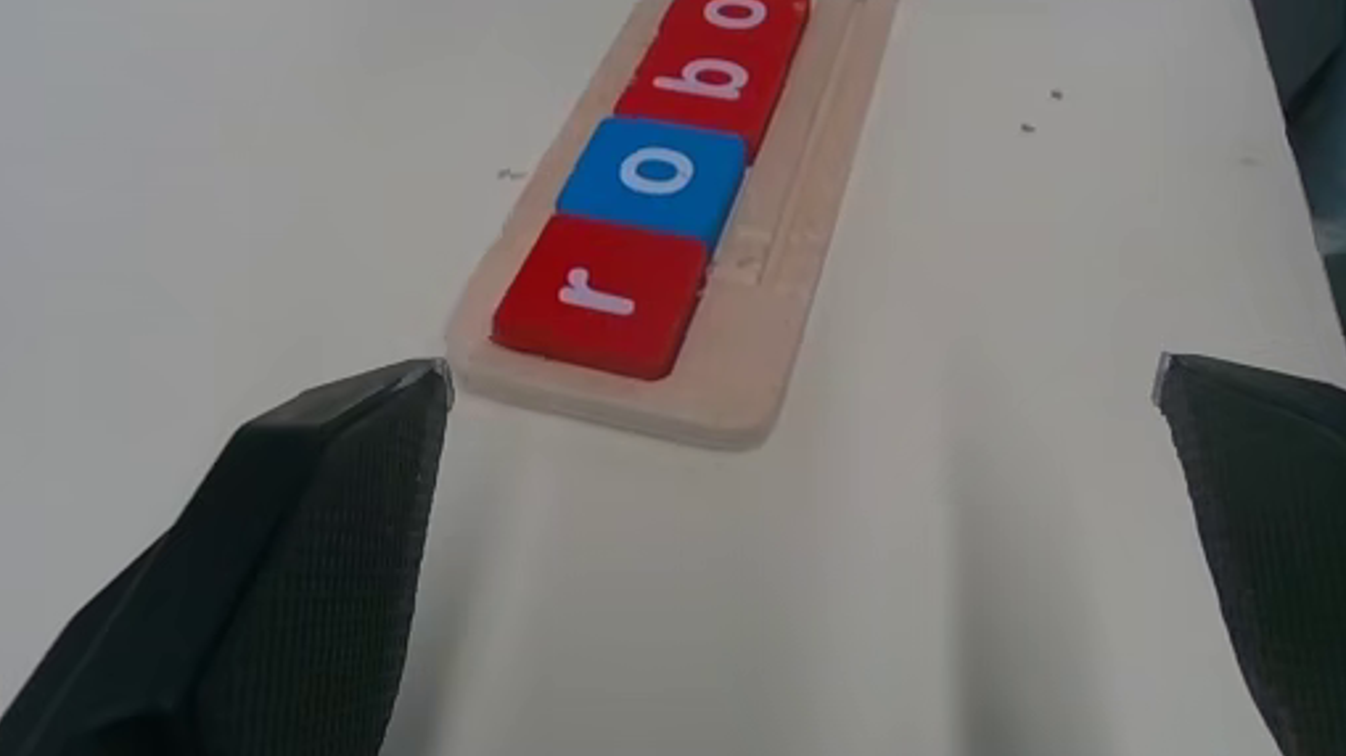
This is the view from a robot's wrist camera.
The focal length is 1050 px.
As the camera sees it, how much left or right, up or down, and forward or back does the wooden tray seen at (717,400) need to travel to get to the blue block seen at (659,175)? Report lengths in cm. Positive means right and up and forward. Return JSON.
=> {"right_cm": -1.2, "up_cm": 4.3, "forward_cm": 2.8}
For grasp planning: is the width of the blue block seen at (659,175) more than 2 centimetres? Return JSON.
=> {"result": true}
